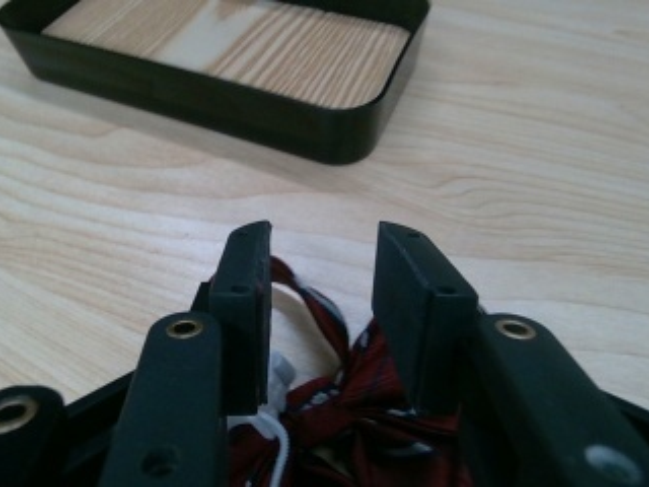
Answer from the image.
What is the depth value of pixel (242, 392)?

7.6 centimeters.

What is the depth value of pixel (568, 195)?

18.2 centimeters.

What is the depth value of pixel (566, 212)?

17.8 centimeters.

